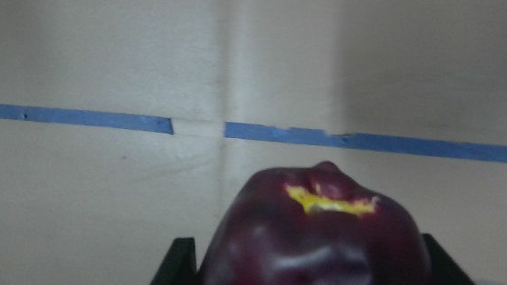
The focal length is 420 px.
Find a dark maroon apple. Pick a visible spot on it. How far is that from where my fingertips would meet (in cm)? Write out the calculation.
Where the fingertips would meet: pixel (300, 250), depth ~ 16.0 cm
Dark maroon apple: pixel (308, 243), depth ~ 13.7 cm
Ahead = object depth - fingertip depth = 13.7 - 16.0 = -2.3 cm
Right of the fingertips ~ 0.1 cm
Down from the fingertips ~ -1.1 cm
Straight-line distance = sqrt(ahead**2 + right**2 + down**2) = sqrt((-2.3)**2 + 0.1**2 + (-1.1)**2) = 2.6 cm
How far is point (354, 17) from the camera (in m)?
0.220
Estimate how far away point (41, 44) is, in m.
0.253
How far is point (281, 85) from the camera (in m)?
0.236
